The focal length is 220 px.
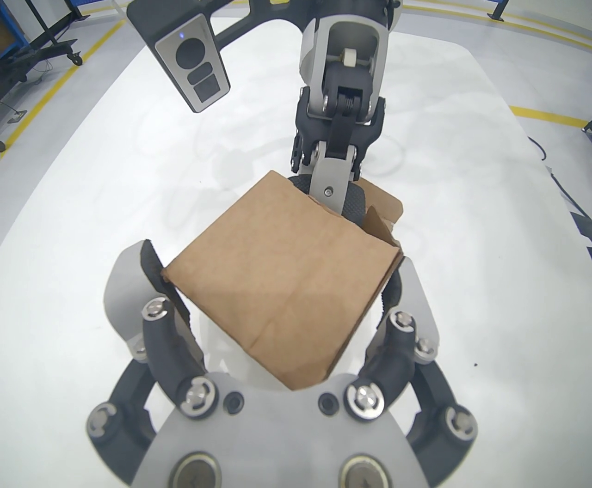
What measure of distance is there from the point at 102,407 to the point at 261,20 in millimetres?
200

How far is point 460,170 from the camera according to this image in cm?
24.0

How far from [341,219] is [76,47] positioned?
3.115 m

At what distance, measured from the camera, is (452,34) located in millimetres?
1677

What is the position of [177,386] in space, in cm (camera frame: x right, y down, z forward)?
(-3.0, 3.9, 6.0)

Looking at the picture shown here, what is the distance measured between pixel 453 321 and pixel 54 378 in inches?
11.79

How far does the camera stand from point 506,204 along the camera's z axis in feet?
0.723

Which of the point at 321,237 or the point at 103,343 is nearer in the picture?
the point at 321,237

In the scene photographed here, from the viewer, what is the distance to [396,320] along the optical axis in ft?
0.272

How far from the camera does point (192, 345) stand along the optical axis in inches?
3.07

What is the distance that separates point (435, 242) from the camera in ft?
0.649

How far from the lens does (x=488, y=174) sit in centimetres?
23.9

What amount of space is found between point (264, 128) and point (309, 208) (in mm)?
194

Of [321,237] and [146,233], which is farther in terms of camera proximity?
[146,233]

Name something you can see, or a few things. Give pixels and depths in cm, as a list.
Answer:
- carton (277, 296): 9.4 cm

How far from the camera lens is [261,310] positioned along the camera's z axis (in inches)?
3.58

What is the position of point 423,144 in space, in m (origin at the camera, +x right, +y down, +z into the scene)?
(0.168, -0.123, 0.257)

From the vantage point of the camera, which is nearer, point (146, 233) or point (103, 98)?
point (146, 233)
